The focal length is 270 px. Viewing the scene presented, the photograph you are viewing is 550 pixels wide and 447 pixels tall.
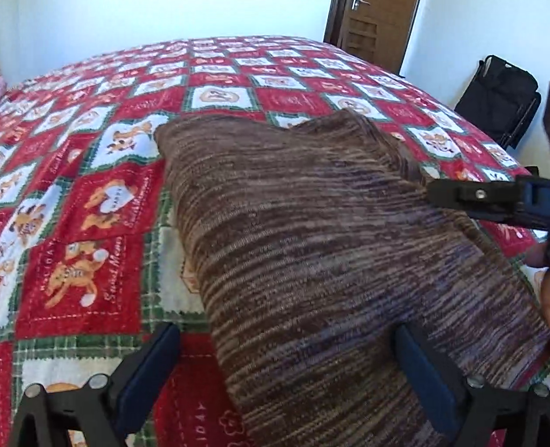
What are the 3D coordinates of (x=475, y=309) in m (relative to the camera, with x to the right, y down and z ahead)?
(0.107, 0.044, 0.110)

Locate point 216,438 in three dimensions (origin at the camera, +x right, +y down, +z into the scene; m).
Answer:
(-0.025, 0.086, 0.082)

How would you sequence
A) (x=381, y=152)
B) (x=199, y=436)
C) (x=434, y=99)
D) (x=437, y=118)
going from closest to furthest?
(x=199, y=436) < (x=381, y=152) < (x=437, y=118) < (x=434, y=99)

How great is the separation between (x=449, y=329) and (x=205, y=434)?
0.395 ft

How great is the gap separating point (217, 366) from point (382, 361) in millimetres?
71

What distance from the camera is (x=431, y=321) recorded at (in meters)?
0.102

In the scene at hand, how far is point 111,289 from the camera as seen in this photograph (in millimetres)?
125

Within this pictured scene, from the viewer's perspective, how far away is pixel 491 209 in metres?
0.120

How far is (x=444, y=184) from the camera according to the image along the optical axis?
0.144 meters

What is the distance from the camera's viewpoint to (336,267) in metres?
0.105

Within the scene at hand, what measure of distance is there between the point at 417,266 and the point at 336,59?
0.676 m

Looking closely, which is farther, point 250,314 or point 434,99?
point 434,99

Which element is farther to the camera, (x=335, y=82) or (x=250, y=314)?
(x=335, y=82)

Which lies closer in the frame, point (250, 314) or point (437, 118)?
point (250, 314)

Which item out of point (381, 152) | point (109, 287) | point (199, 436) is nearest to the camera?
point (199, 436)

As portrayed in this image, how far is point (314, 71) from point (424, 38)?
2.349 m

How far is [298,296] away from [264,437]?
2.09 inches

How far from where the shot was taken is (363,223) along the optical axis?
12.8 centimetres

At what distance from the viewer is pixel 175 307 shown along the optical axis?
0.123 m

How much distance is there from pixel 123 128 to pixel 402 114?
0.397m

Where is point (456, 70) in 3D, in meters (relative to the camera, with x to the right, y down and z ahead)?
(1.486, -1.335, 1.609)

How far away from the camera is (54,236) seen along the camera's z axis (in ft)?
0.484

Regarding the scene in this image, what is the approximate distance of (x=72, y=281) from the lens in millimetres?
125
